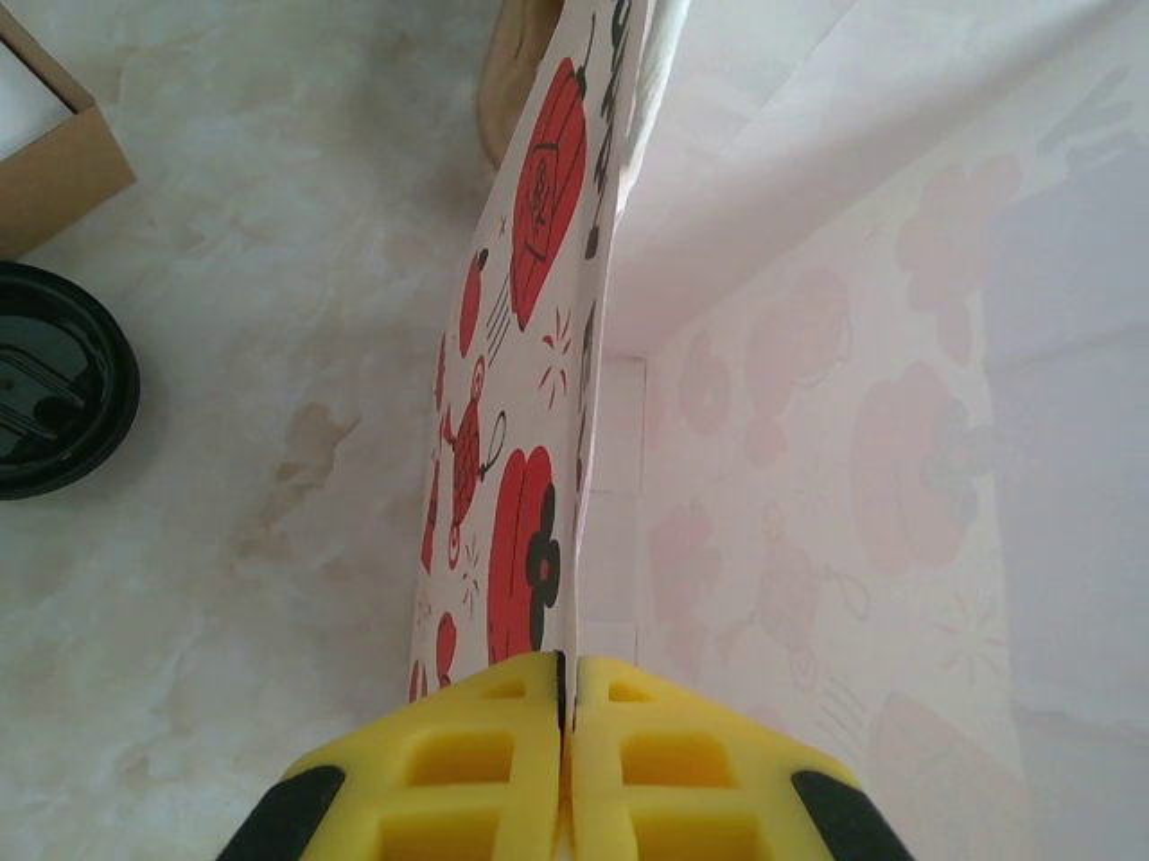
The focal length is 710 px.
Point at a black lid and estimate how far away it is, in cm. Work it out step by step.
Pixel: (54, 377)
Endpoints: (70, 280), (70, 485)
Span in the image = 485 − 280 = 205 px
Actual span ≈ 8.1 cm
Depth = focal length × actual span ÷ span in the image = 710 × 8.1 ÷ 205 = 28.1 cm
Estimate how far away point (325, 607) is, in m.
0.31
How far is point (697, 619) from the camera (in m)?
0.29
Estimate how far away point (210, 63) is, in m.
0.34
